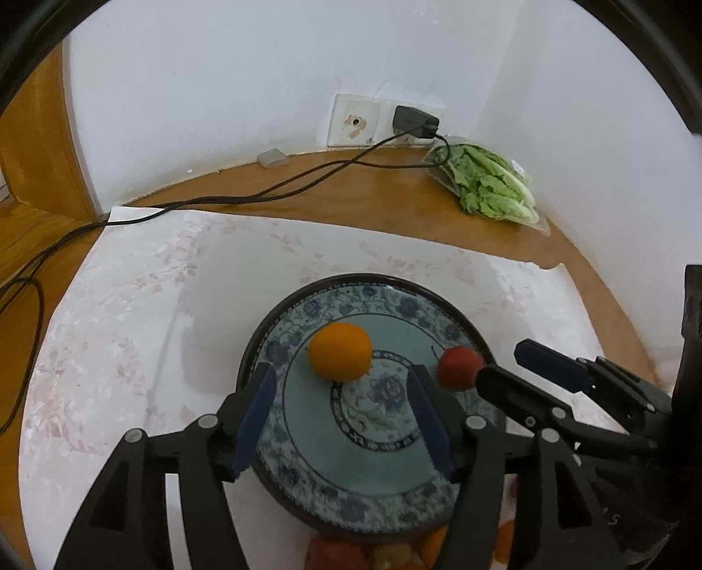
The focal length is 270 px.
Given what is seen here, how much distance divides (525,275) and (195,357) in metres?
0.351

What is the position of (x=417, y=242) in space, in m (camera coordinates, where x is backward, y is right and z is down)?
(-0.267, 0.079, -0.060)

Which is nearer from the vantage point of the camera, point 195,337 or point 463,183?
point 195,337

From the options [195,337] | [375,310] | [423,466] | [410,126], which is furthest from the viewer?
[410,126]

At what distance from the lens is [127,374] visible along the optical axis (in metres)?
0.131

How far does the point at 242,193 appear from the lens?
0.266 m

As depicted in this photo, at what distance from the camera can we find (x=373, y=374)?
0.166 meters

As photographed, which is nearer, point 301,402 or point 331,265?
point 301,402

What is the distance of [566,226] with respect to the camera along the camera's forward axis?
0.425 metres

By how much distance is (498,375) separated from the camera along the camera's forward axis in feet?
0.356

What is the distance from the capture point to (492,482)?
4.9 centimetres

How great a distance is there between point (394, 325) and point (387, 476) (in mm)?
104

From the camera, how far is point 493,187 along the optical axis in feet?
1.073

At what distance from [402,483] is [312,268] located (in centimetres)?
17.2

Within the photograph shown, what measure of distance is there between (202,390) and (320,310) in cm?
9.3

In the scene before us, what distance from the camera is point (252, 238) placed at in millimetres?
226

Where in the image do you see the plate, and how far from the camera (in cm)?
[280, 480], 11.0 cm

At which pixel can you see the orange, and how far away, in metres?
(339,351), 0.141 metres

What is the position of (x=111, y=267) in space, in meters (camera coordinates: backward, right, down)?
(-0.173, -0.201, -0.029)
